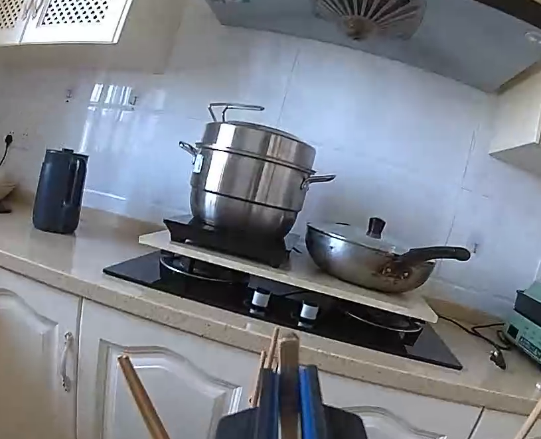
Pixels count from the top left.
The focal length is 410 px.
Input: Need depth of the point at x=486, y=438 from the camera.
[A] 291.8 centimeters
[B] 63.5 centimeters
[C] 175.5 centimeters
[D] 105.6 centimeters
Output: [B] 63.5 centimeters
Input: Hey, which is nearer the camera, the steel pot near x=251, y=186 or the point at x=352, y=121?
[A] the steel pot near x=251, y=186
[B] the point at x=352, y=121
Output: [A] the steel pot near x=251, y=186
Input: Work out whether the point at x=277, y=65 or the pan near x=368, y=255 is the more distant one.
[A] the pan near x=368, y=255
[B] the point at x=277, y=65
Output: [B] the point at x=277, y=65
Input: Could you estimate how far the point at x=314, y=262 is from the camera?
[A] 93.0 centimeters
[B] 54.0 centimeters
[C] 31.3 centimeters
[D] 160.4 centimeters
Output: [A] 93.0 centimeters
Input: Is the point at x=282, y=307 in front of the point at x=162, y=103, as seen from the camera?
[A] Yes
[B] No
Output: [A] Yes
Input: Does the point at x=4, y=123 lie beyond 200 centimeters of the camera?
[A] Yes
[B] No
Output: [B] No
